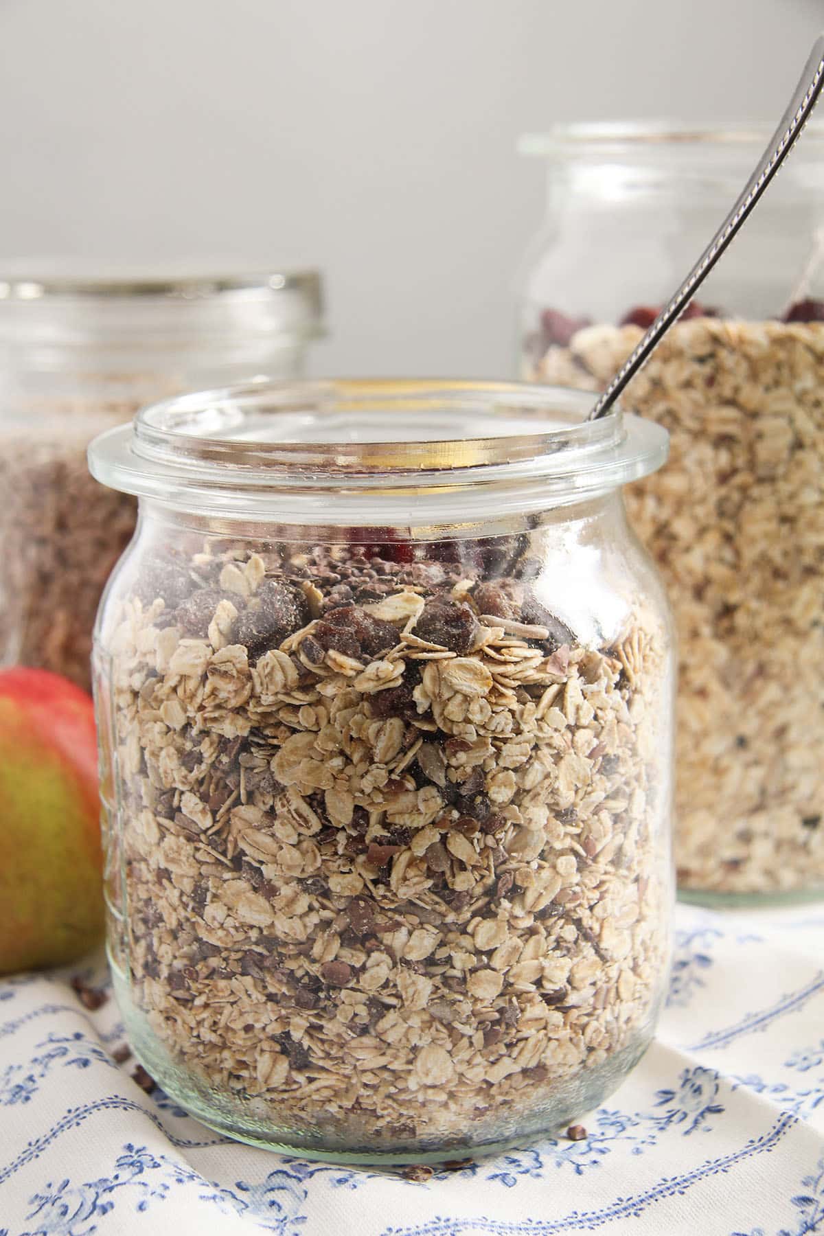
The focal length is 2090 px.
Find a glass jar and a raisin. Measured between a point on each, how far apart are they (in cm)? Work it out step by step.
Glass jar: at (387, 759), depth ≈ 36.2 cm
Raisin: at (356, 632), depth ≈ 36.2 cm
Offset in the image plane ≈ 2.3 cm
Depth offset = 36.2 - 36.2 = 0.0 cm
Straight-line distance = √(offset in the image plane² + depth offset²) = √(2.3² + 0.0²) = 2.3 cm
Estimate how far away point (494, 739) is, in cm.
36.6
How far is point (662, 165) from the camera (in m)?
0.488
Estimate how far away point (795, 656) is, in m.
0.483
